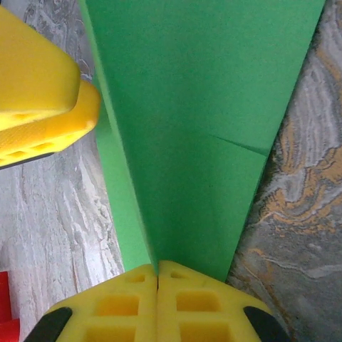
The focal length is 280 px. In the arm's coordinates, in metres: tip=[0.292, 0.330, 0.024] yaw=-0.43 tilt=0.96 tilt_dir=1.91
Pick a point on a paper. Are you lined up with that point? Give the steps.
Paper: at (204, 121)
Spot straight below the gripper: (173, 273)
Gap right in the picture ≈ 0.022 m
Gap up in the picture ≈ 0.048 m
Picture right, in the arm's axes = (cos(yaw), sin(yaw)) = (cos(-0.43), sin(-0.43)) = (0.909, -0.417)
Picture up, in the arm's axes = (-sin(yaw), cos(yaw)) = (0.417, 0.909)
Move = gap right × picture right + gap up × picture up = 0.022 × (0.909, -0.417) + 0.048 × (0.417, 0.909) = (0.040, 0.034) m
Target = tip + move = (0.292, 0.330) + (0.040, 0.034) = (0.332, 0.364) m
Length of the move = √(0.040² + 0.034²) = 0.052 m
Lined up (within 0.02 m)? 0.052 ≥ 0.02, so no
